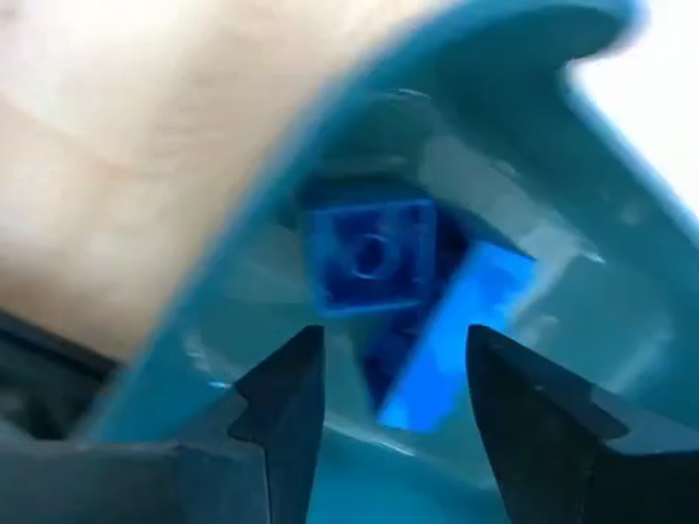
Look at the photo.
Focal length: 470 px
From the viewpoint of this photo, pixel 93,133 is 12.5 cm away.
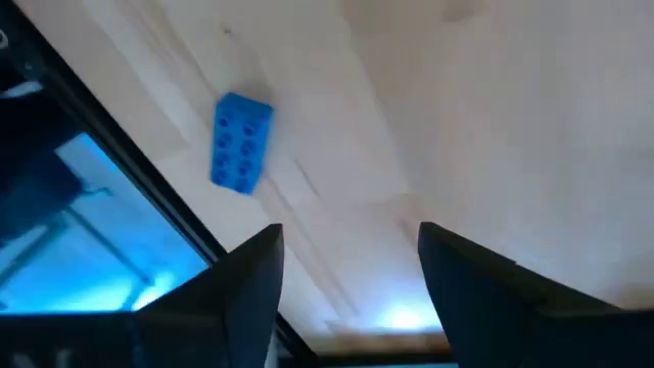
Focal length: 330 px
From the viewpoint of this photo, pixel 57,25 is 21.3 cm away.
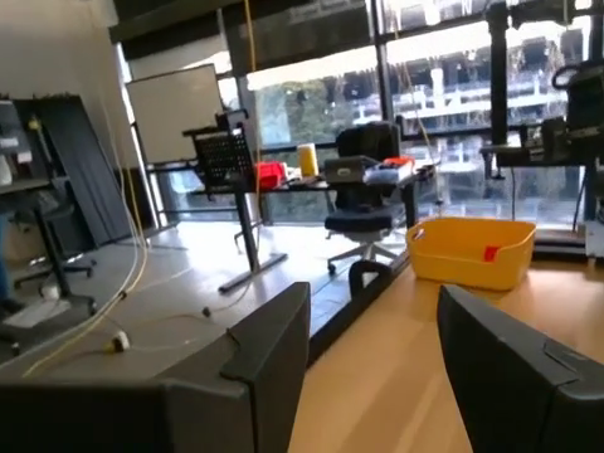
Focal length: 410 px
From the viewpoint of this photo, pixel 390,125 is 276.2 cm away.
